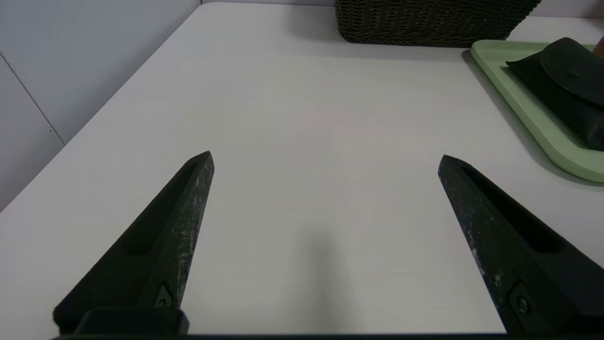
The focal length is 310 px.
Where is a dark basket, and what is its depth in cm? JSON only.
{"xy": [426, 22], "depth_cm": 40.1}
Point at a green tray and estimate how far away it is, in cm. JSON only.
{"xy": [579, 159], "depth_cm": 26.3}
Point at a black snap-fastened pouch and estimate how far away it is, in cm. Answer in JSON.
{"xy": [560, 72], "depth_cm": 31.5}
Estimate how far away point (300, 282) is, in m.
0.181
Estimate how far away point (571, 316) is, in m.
0.062
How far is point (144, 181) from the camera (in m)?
0.237
